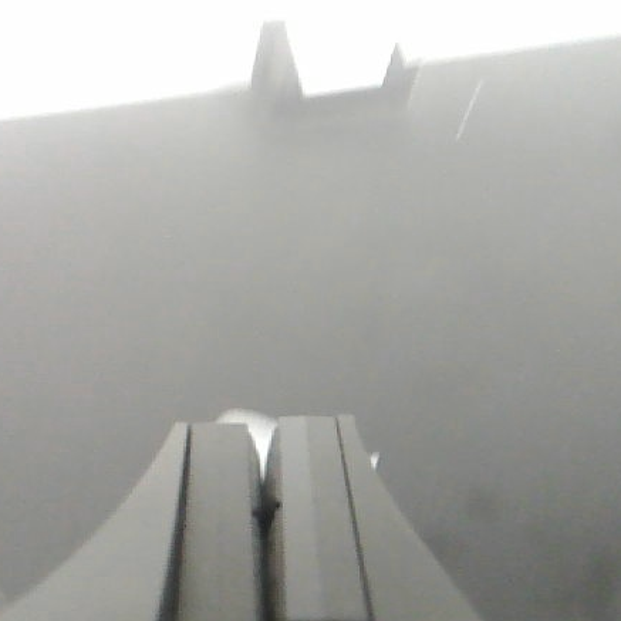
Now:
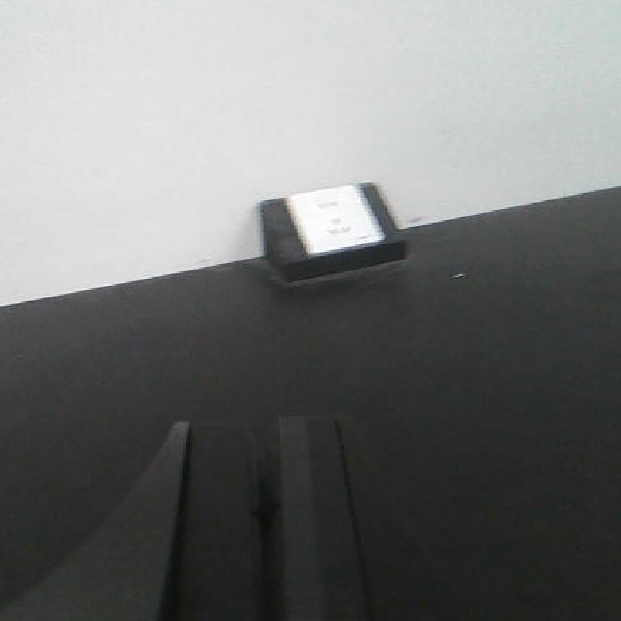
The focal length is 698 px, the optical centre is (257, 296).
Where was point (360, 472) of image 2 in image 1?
on the gripper
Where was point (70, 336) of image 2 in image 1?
[36, 169]
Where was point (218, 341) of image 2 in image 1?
[197, 191]
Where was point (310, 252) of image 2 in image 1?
[301, 91]
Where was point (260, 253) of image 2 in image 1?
[247, 79]
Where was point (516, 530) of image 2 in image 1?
[487, 431]
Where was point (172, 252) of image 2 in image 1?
[150, 76]
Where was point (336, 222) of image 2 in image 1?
[332, 57]
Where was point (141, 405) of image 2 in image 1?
[112, 261]
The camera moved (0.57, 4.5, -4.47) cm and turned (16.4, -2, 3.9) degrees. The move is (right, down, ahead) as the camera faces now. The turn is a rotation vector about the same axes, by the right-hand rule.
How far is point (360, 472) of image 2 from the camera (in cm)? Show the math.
Same point in image 1: it moves with the camera, so can't triangulate
Estimated depth ≈ 10.1 cm
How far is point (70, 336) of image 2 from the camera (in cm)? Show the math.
Same point in image 1: (36, 169)
Lens distortion: small
Without the rotation = (36, 169) rotated by (-16.4, 2, -3.9) degrees = (63, 385)
Shift in y = 385 - 336 = 49 px
Pixels from centre = 385 - 296 = 89 px
Depth = (focal length · move down - pixels from centre · move ahead) / shift = (698 · 4.5 - 89 · (-4.47)) / 49 = (3141 - (-397.83)) / 49 = 3538.83 / 49 = 72.2 cm
